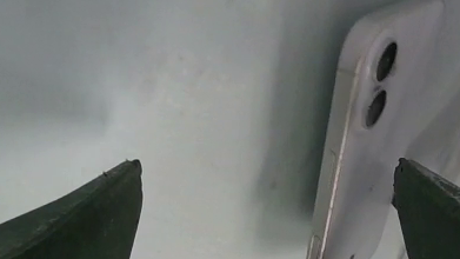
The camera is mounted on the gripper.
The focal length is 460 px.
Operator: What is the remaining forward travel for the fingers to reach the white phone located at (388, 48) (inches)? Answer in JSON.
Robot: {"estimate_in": 1.3}
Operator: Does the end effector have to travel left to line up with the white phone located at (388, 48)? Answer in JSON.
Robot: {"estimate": false}
